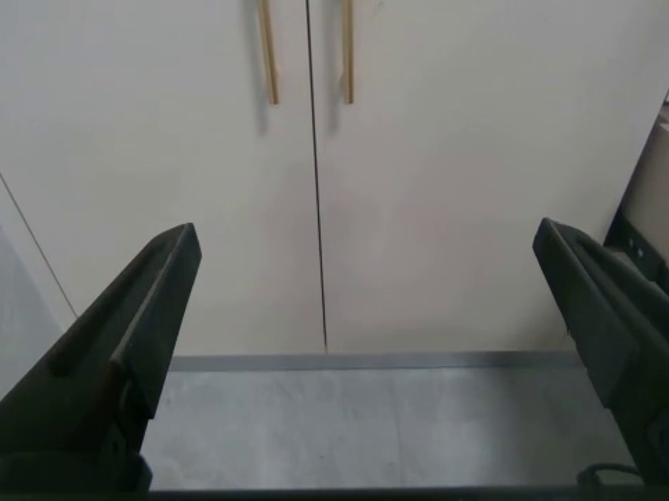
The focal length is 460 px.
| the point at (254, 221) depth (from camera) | 616 mm |
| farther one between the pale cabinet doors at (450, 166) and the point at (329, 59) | the pale cabinet doors at (450, 166) |
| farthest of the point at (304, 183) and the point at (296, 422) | the point at (296, 422) |
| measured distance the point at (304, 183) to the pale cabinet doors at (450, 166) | 184 mm |
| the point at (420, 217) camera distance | 614 mm |
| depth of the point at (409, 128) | 535 mm |
